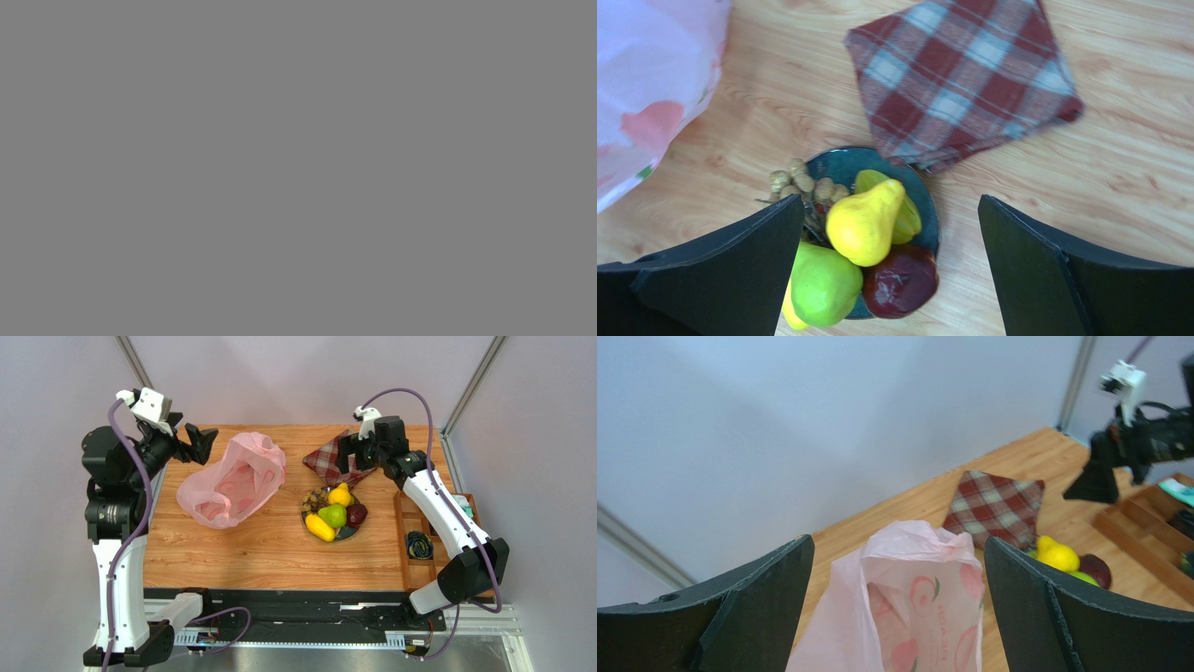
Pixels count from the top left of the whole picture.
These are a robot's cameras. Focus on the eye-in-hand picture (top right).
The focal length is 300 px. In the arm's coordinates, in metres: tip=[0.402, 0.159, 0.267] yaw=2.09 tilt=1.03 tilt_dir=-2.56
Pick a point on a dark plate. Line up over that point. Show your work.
Dark plate: pixel (842, 162)
Going straight down, the gripper lands at: (908, 207)
Error right in the picture ≈ -0.086 m
Error up in the picture ≈ 0.057 m
Picture right, in the arm's axes = (cos(yaw), sin(yaw)) = (cos(2.09), sin(2.09)) = (-0.496, 0.868)
Picture up, in the arm's axes = (-sin(yaw), cos(yaw)) = (-0.868, -0.496)
Move = error right × picture right + error up × picture up = -0.086 × (-0.496, 0.868) + 0.057 × (-0.868, -0.496) = (-0.007, -0.103) m
Target = tip + move = (0.402, 0.159) + (-0.007, -0.103) = (0.395, 0.056) m
Length of the move = √((-0.007)² + (-0.103)²) = 0.103 m
Lined up before moving (within 0.02 m)? 0.103 ≥ 0.02, so no
